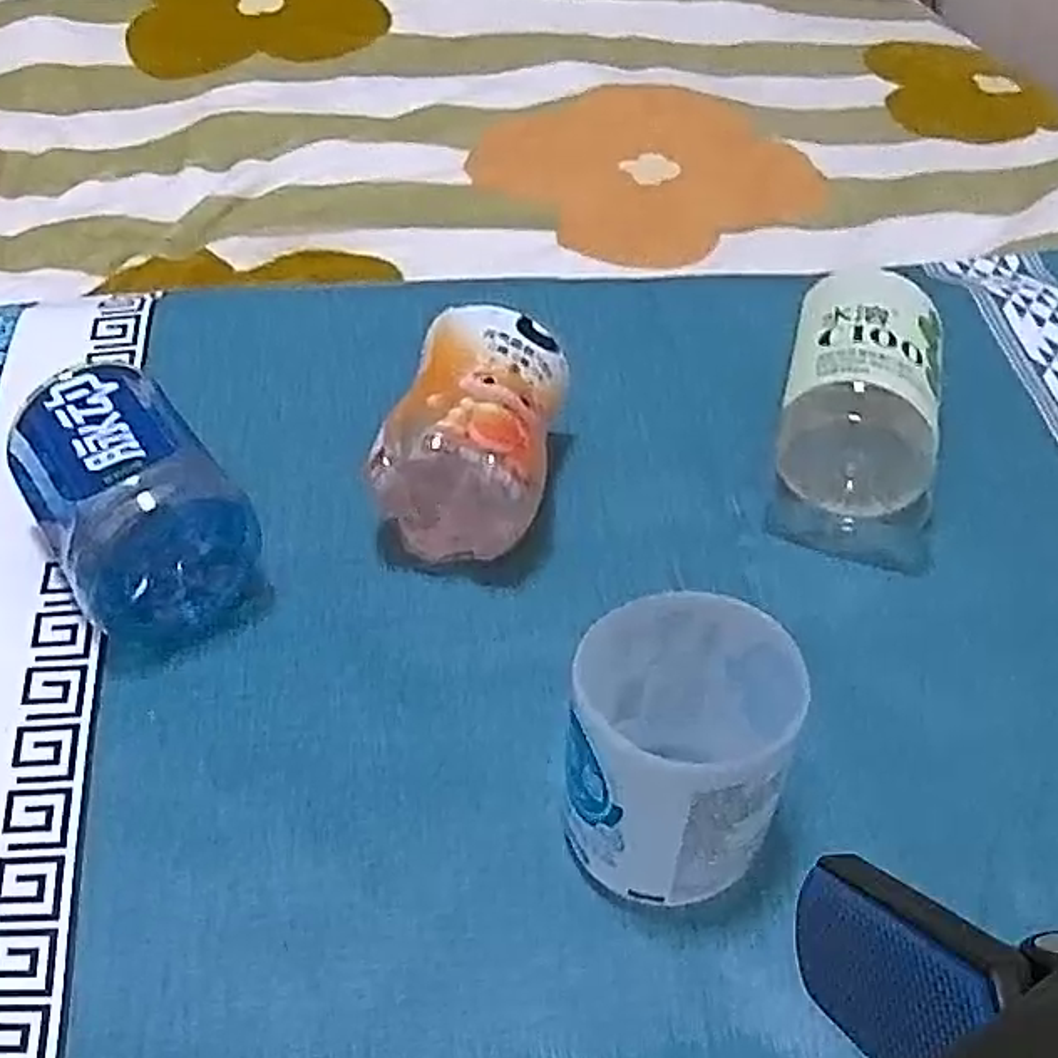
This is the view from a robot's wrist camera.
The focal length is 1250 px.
### Give an estimate of the distance between the blue cloth located at (340, 939) and the cup located at (685, 690). Use a full sentence.
The real-world distance between the blue cloth located at (340, 939) and the cup located at (685, 690) is approximately 12.4 cm.

### would the cup be more than 14 cm across
Answer yes or no.
no

### Can you estimate how long the cup is? Use a full sentence.
The longest side of the cup is approximately 9.0 cm.

### Give the depth of the cup relative to the camera. Use a full sentence.
Measured from the camera, the cup is 34.4 cm away.

